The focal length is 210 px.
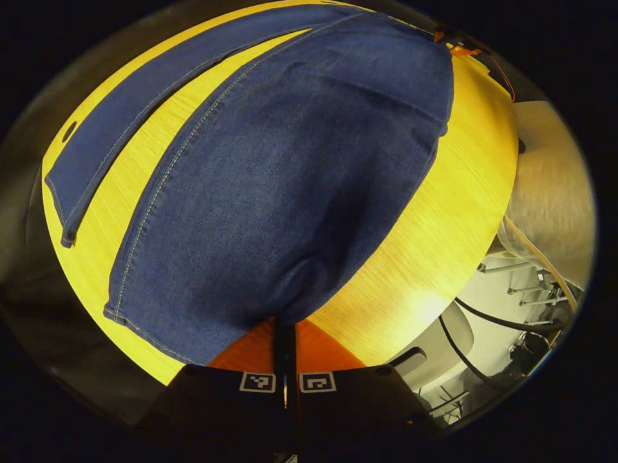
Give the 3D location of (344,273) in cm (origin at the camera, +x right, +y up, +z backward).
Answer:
(2.5, -3.3, -14.0)

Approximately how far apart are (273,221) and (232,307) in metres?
0.081

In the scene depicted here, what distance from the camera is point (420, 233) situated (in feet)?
0.471

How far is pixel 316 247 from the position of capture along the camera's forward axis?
14.1 cm

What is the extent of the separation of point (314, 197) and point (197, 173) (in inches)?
3.53

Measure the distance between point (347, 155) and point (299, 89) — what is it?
3.09 inches

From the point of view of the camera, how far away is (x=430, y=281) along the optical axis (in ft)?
0.483

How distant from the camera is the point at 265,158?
0.134m

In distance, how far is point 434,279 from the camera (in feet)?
0.483

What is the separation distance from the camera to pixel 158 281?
0.438ft

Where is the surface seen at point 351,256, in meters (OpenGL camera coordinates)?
(0.030, -0.019, -0.140)

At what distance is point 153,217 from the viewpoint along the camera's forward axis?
0.132 metres

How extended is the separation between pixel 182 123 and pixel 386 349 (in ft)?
0.967

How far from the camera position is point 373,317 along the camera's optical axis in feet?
0.480

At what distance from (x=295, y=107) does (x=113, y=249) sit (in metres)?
0.223

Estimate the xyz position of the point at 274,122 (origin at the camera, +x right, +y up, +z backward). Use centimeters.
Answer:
(-2.4, 9.3, -13.3)

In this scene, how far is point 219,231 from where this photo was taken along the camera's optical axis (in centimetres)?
13.5

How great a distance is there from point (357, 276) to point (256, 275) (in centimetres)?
7.3
